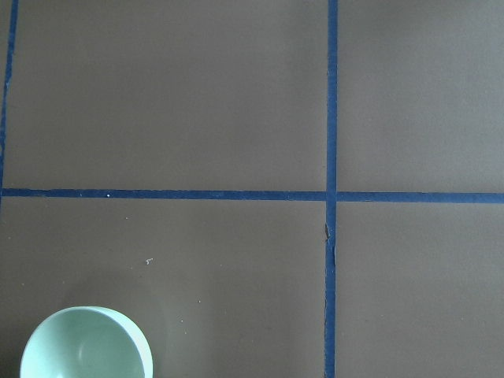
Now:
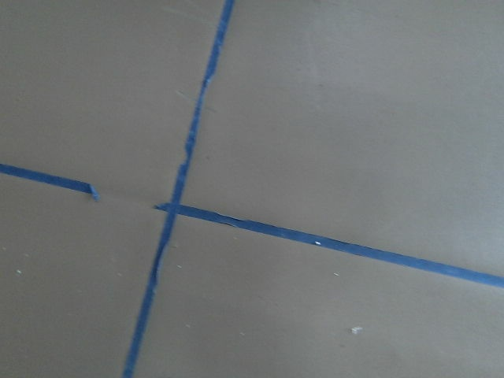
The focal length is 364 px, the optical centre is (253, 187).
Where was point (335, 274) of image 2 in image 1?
[126, 218]
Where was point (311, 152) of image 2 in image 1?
[92, 121]
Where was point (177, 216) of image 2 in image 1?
[3, 198]
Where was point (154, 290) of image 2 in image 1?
out of view
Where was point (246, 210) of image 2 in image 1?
[51, 181]
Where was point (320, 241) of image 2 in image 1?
[110, 193]
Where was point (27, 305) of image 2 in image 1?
out of view
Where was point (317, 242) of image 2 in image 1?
[108, 195]
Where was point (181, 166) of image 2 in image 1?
out of view
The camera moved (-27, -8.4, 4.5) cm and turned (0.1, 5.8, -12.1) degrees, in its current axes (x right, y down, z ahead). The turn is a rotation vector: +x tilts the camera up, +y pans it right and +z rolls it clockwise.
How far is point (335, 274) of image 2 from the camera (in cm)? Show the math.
Same point in image 1: (126, 218)
Lens distortion: small
Corrected for the turn = (126, 218) rotated by (-0.1, -5.8, 12.1) degrees = (79, 188)
Shift in x = 79 - 335 = -256 px
Pixels from centre = 79 - 253 = -174 px
Depth = (focal length × move right - pixels from centre × move ahead) / shift = (364 × (-27) - (-174) × 4.5) / (-256) = (-9828 - (-783)) / (-256) = -9045 / (-256) = 35.3 cm
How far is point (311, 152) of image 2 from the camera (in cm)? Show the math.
Same point in image 1: (92, 121)
Lens distortion: small
Corrected for the turn = (92, 121) rotated by (-0.1, -5.8, 12.1) degrees = (65, 80)
Shift in x = 65 - 311 = -246 px
Pixels from centre = 65 - 253 = -188 px
Depth = (focal length × move right - pixels from centre × move ahead) / shift = (364 × (-27) - (-188) × 4.5) / (-246) = (-9828 - (-846)) / (-246) = -8982 / (-246) = 36.5 cm
